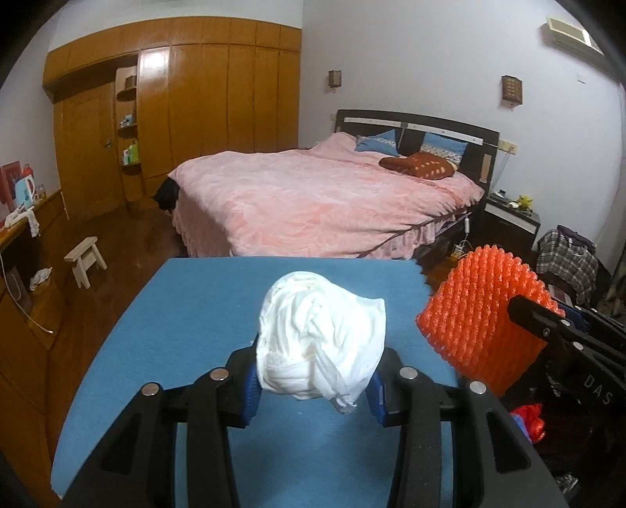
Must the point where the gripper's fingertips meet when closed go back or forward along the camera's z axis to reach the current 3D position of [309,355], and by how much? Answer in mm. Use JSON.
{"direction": "back", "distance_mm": 48}

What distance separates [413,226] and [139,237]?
6.976 ft

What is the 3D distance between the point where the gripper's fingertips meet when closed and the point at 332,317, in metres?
0.044

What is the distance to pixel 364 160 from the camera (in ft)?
5.713

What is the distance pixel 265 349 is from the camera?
0.089 m

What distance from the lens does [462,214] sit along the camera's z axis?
1.359 m

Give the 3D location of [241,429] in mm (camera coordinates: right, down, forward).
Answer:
(-81, 185, 217)

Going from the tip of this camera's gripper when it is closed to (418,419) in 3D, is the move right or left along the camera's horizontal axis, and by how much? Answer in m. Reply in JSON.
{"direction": "right", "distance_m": 0.030}

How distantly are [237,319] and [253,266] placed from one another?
152 mm

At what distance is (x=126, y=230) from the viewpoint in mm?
1867

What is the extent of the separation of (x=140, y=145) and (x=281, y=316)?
302.6cm

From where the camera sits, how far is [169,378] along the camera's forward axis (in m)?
0.260

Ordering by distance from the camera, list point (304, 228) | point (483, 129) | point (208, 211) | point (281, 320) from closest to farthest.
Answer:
point (281, 320)
point (304, 228)
point (208, 211)
point (483, 129)

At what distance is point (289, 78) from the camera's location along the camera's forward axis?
264.4cm

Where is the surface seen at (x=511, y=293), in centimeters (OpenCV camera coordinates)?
(13.4, 1.8, 12.0)

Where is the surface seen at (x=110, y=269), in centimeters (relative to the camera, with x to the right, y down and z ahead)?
(-150.9, 2.6, 130.9)

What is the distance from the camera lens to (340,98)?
243.5 centimetres

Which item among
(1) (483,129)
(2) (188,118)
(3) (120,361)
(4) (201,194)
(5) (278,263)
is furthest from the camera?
(2) (188,118)

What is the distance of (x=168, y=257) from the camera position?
4.834ft

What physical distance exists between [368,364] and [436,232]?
1276 mm

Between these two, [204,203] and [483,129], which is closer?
[204,203]

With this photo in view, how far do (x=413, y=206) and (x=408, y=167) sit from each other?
635 millimetres

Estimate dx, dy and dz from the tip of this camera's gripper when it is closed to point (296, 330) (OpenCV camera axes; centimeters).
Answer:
(-0.6, -1.1, -4.2)

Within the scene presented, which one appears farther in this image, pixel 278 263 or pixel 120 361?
pixel 278 263

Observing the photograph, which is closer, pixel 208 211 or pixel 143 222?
pixel 208 211

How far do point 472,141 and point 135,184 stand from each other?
3630mm

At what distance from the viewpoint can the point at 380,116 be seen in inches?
83.75
